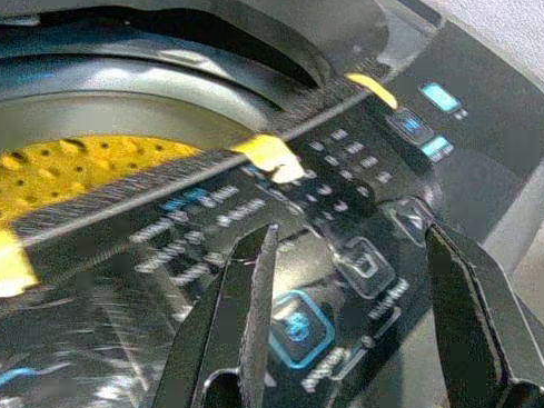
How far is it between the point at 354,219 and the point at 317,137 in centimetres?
3.7

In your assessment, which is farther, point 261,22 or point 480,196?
point 261,22

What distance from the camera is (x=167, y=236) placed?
0.126m

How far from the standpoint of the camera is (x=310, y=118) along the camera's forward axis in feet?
0.579

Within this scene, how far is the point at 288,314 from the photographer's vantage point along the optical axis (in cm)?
12.2

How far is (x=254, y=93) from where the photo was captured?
1.410ft

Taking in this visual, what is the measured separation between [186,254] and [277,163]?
0.048 meters

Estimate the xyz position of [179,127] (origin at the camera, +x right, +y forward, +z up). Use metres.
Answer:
(-0.096, 0.475, 0.081)

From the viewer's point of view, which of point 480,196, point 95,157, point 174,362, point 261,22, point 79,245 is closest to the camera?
point 174,362

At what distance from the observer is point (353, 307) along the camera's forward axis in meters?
0.130

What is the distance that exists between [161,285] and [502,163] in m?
0.162

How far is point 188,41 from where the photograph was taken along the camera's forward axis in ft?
1.436

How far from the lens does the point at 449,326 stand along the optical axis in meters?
0.089

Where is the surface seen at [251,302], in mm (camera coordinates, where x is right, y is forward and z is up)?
(-3, 81, -17)

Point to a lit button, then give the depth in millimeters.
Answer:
[299, 326], 121 millimeters

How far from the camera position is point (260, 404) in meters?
0.082

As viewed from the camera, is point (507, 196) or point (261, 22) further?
point (261, 22)

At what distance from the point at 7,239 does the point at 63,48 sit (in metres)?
0.346
